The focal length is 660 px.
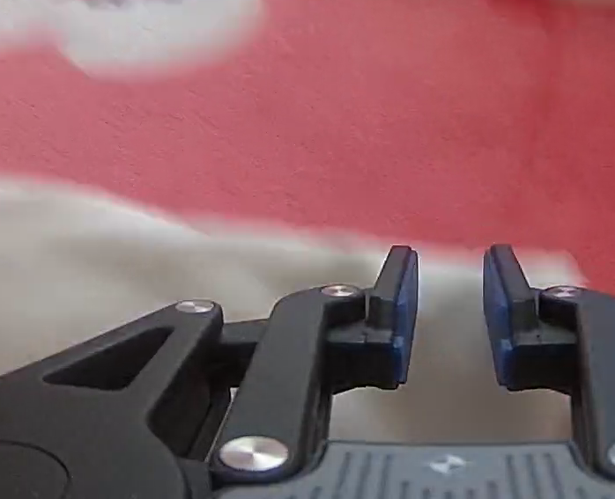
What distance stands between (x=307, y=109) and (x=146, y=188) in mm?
72

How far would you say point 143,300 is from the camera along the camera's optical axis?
8.08 inches

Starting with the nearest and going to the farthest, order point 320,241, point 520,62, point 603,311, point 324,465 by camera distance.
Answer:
point 324,465 < point 603,311 < point 320,241 < point 520,62

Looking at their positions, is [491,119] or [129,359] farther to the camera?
[491,119]

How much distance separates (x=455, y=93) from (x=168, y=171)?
121 mm

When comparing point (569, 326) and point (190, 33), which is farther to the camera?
point (190, 33)

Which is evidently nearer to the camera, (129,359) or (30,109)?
(129,359)

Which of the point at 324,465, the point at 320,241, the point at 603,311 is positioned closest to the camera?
the point at 324,465

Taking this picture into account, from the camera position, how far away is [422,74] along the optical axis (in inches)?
10.74

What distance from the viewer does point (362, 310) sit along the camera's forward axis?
0.331ft

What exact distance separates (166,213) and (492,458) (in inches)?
7.34

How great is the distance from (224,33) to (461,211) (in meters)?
0.15

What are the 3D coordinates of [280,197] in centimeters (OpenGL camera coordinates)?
(-1.0, 1.8, -23.4)

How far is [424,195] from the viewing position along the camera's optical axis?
231 millimetres

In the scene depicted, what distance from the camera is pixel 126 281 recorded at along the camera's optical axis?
21.0 centimetres

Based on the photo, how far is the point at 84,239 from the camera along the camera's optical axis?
0.724 ft

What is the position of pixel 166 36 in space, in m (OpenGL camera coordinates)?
(-0.069, 0.097, -0.296)

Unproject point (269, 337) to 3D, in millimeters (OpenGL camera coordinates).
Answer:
(-5, -12, -88)

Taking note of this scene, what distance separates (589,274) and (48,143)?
213 mm

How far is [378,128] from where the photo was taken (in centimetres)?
25.3

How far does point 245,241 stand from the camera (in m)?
0.22

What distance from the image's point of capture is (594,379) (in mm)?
70

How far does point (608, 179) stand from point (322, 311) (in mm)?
180
